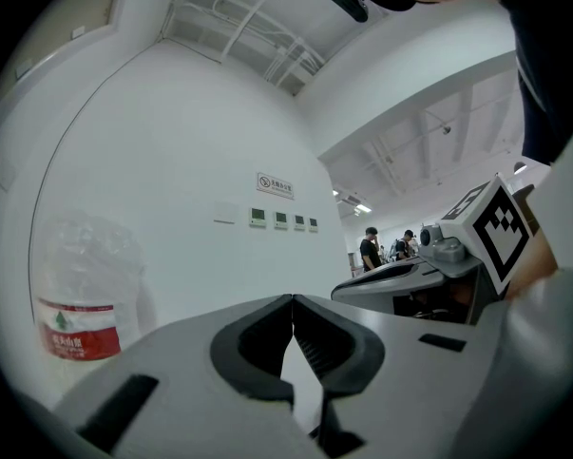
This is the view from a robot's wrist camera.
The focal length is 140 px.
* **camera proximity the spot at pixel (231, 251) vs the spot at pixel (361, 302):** the spot at pixel (361, 302)
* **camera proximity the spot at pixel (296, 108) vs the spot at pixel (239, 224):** the spot at pixel (239, 224)
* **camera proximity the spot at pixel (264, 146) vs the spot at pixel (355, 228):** the spot at pixel (264, 146)
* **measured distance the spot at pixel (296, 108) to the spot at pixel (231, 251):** 176.9 centimetres
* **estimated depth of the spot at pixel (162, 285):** 34.4 centimetres
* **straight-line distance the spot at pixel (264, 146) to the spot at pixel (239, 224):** 55.4 centimetres
